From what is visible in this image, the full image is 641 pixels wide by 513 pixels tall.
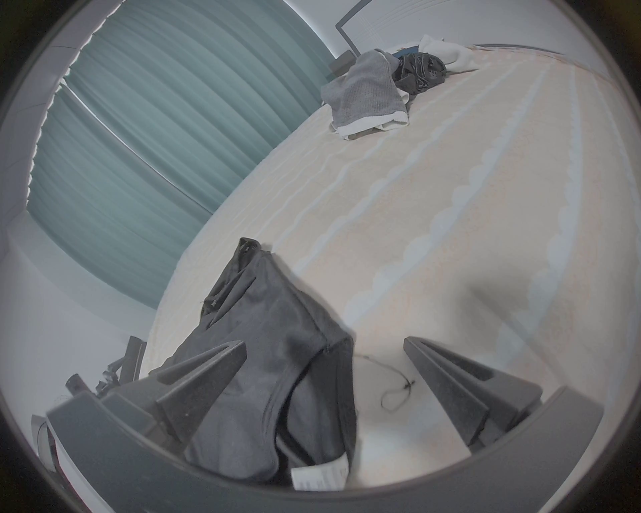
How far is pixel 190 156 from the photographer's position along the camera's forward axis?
41.88 inches

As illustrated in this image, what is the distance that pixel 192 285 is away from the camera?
0.420 m

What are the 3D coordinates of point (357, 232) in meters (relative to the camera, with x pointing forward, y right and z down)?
(0.150, 0.033, -0.021)

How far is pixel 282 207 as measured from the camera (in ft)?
0.935

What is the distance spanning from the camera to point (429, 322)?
82 mm

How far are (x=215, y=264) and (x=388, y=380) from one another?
0.405m

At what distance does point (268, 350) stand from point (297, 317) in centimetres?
4.0

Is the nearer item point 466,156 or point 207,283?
point 466,156

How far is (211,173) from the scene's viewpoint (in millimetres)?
1212

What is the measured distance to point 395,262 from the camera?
0.373 feet

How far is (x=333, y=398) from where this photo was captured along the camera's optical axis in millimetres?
82

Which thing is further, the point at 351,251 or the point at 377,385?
the point at 351,251

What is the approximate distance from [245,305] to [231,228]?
336 millimetres

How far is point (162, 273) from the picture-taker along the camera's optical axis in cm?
153.0

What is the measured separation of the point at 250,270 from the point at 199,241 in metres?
0.820

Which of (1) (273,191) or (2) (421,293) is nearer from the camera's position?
(2) (421,293)

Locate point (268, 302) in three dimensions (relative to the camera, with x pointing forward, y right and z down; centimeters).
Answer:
(15.5, -4.8, 4.3)

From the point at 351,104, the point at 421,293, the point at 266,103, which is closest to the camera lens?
the point at 421,293

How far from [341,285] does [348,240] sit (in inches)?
1.68

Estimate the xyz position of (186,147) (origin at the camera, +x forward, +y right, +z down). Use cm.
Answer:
(101.2, -105.9, -86.5)

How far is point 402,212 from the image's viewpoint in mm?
131

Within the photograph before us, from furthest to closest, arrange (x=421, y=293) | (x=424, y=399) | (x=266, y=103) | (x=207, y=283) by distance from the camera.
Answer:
(x=266, y=103) > (x=207, y=283) > (x=421, y=293) > (x=424, y=399)

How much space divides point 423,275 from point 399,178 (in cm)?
10.6
